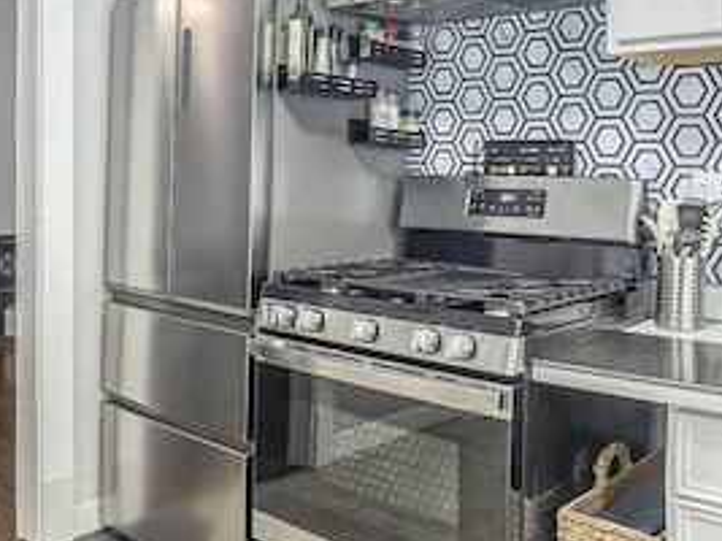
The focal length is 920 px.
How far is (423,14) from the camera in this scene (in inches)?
115

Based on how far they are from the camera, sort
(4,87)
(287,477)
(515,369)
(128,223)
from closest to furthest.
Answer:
(515,369) < (287,477) < (128,223) < (4,87)

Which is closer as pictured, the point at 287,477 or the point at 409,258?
the point at 287,477

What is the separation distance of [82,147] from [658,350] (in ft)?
6.52

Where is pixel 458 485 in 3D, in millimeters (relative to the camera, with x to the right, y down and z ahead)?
(220, 479, 2137)

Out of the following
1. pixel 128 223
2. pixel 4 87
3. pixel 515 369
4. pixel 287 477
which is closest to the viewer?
pixel 515 369

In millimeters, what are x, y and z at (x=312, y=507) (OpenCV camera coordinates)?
(-129, 617, 2500)

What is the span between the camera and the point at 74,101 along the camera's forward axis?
3034 millimetres

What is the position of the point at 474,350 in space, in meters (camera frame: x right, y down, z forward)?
(0.25, 0.17, 2.05)

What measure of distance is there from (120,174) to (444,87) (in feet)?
3.73

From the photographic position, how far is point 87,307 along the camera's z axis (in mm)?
3159

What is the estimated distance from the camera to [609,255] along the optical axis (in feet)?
8.47

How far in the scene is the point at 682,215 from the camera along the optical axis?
94.3 inches

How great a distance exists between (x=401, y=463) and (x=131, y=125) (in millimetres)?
1485

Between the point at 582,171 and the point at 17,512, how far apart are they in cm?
220

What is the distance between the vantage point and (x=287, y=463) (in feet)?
8.47

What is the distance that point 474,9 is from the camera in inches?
110

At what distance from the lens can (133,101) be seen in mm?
3013

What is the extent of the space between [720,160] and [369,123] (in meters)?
1.04

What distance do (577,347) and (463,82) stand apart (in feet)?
3.96

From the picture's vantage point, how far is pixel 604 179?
2590 mm

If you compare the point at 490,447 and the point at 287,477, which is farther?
the point at 287,477

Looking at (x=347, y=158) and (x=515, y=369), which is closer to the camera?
(x=515, y=369)
